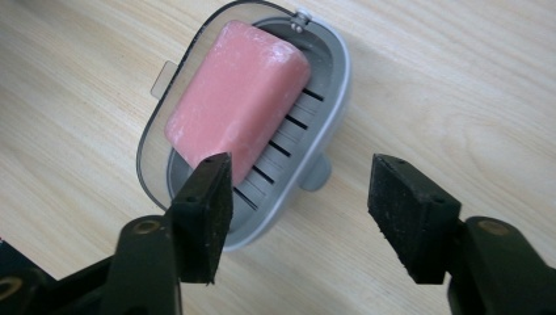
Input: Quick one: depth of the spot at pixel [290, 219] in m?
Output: 0.196 m.
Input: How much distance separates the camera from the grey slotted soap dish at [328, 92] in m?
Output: 0.150 m.
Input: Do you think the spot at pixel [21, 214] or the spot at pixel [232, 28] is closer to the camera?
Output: The spot at pixel [232, 28].
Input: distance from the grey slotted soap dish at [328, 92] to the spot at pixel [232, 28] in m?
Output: 0.062 m.
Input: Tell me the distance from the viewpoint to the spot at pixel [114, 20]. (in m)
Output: 0.211 m.
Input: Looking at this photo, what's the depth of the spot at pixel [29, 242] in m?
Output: 0.228 m.
